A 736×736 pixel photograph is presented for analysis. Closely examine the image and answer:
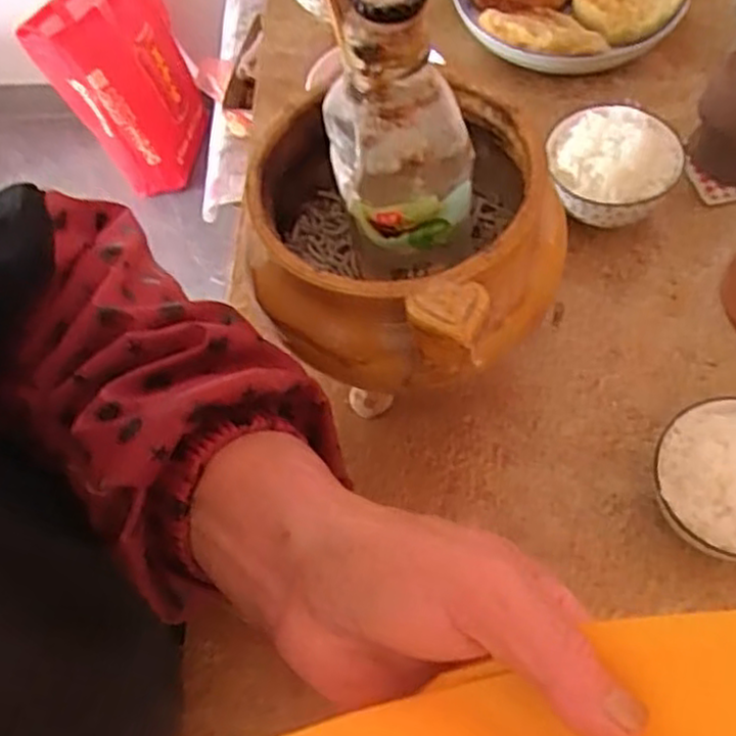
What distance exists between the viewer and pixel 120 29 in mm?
1451

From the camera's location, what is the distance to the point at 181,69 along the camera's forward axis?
1.60 meters

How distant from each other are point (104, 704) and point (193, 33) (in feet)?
5.04

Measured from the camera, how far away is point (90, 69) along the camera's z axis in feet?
4.77

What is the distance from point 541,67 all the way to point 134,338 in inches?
15.59

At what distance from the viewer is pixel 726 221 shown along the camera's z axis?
0.47m

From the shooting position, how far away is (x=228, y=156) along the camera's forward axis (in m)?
1.20

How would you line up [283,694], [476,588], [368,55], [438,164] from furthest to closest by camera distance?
[283,694] → [438,164] → [368,55] → [476,588]

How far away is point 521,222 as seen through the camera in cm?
31.3

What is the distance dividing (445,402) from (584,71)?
278 millimetres

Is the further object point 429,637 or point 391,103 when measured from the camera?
point 391,103

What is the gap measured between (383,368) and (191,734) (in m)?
0.20

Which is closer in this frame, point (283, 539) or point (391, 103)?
point (283, 539)

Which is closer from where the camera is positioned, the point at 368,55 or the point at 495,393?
the point at 368,55

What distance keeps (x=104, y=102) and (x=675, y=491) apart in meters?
1.42

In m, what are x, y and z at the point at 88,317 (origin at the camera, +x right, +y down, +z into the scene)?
(-0.102, -0.016, 0.285)

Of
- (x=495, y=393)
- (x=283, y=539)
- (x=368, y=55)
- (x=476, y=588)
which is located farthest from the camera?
(x=495, y=393)

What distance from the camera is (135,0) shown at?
57.74 inches

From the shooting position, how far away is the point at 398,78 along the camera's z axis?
29.2cm

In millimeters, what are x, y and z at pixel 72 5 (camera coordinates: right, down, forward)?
(-533, -650, 1496)

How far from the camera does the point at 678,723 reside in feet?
0.60

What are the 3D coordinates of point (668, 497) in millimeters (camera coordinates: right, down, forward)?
(148, 65, 338)

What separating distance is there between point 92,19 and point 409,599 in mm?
1501
